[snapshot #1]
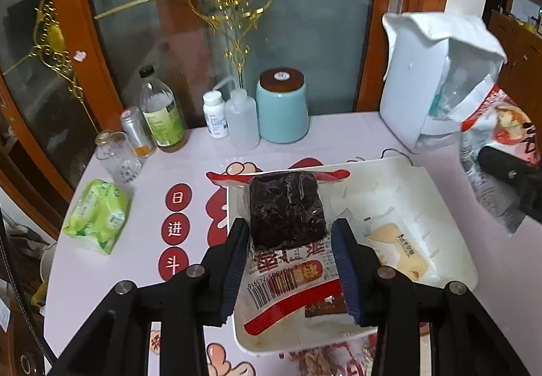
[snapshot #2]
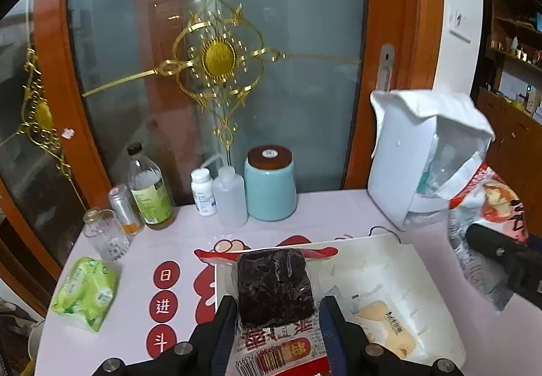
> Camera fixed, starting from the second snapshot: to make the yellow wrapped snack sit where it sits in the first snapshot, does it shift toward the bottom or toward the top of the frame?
Toward the top
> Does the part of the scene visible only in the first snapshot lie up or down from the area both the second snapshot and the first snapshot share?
Down
